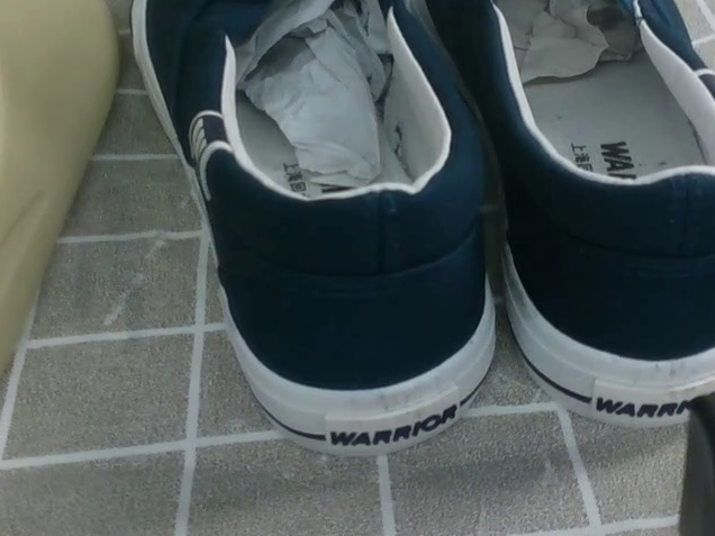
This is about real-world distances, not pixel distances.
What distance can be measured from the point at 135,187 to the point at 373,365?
0.150 metres

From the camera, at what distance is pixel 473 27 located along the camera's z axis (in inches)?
11.31

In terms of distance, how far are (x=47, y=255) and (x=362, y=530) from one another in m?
0.234

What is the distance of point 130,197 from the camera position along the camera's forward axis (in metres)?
0.356

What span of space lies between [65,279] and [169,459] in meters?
0.080

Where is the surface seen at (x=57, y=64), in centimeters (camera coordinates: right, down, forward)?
(-8.8, -6.1, 30.8)

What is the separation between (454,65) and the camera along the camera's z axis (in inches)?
11.99

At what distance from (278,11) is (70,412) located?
12.8cm

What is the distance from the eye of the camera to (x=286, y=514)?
3.47 inches

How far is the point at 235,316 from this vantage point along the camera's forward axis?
259 mm

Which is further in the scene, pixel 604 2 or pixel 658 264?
pixel 604 2

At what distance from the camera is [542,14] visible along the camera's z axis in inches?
12.11

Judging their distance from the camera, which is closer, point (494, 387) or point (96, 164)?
point (494, 387)

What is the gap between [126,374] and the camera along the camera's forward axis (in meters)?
0.304

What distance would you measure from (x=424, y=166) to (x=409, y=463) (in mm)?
80

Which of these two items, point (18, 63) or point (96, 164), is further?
point (96, 164)

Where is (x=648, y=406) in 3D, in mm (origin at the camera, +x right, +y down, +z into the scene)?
(74, 35, 258)

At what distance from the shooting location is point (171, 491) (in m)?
0.276

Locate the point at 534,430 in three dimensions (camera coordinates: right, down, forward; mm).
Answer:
(48, 45, 277)

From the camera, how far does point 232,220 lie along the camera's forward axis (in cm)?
23.4

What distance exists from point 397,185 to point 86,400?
0.421 ft
